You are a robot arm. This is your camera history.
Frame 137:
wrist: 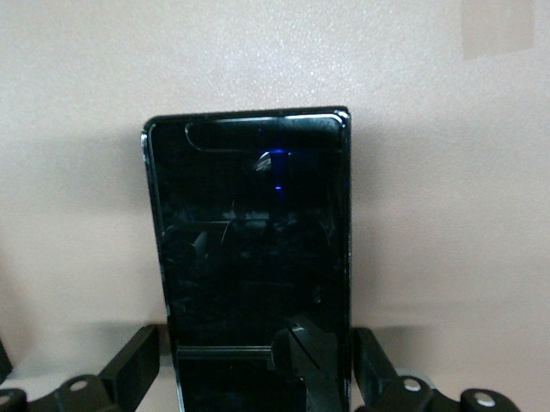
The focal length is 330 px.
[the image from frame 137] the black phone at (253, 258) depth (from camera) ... 0.118m.
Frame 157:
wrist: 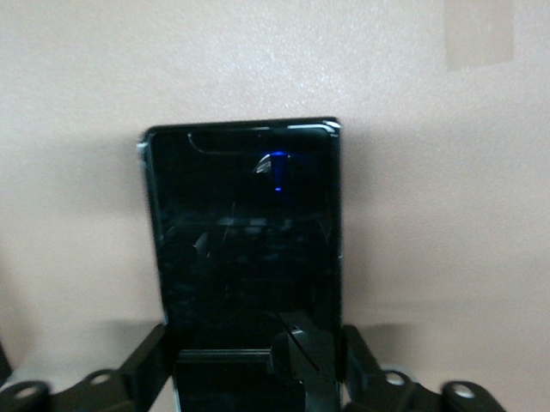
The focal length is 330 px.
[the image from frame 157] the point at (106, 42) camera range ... 0.116m.
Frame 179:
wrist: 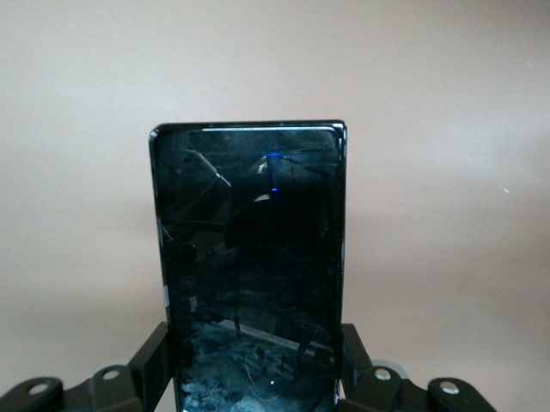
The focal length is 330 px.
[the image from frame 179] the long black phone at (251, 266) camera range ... 0.126m.
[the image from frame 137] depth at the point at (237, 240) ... 0.117m.
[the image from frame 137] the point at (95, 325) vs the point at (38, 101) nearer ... The point at (38, 101).
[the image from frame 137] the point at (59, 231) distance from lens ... 0.132m.
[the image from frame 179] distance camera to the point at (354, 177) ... 0.334m.
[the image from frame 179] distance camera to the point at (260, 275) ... 0.127m.
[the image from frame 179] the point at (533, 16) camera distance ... 0.339m.
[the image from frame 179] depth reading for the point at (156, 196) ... 0.121m.
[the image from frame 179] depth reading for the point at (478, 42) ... 0.334m.
